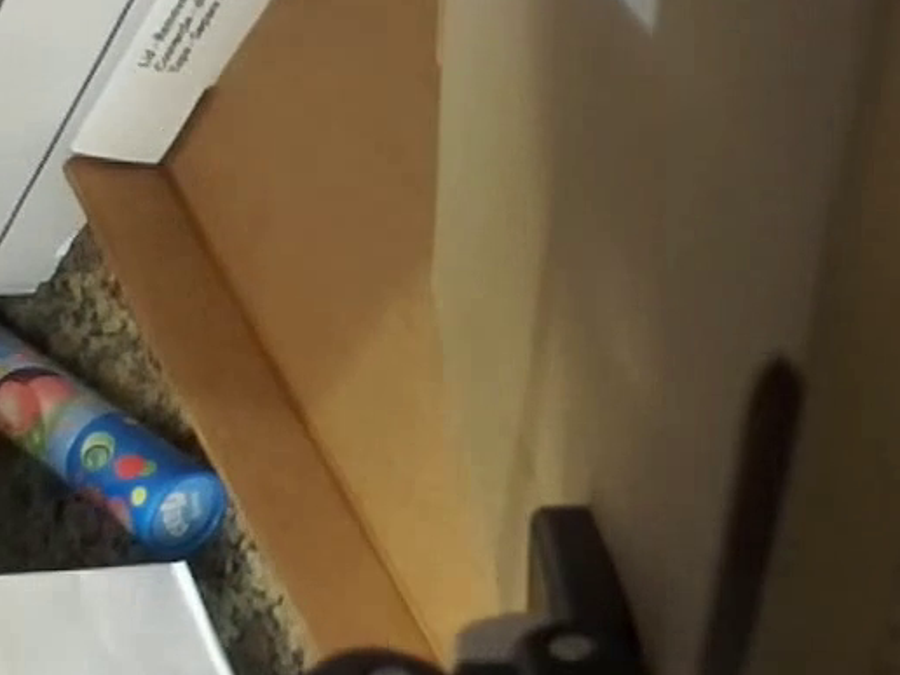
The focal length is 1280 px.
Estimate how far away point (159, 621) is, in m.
0.418
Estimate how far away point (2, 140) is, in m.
0.425
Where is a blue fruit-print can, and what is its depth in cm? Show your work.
Position in the image: (61, 436)
Endpoints: (21, 446), (74, 375)
Size in pixels = sqrt((74 - 21)**2 + (446 - 375)**2) = 89 px
True size ~ 3.3 cm
Distance = focal length * true size / size in pixels = 1280 * 3.3 / 89 = 47.5 cm
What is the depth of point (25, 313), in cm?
53.2
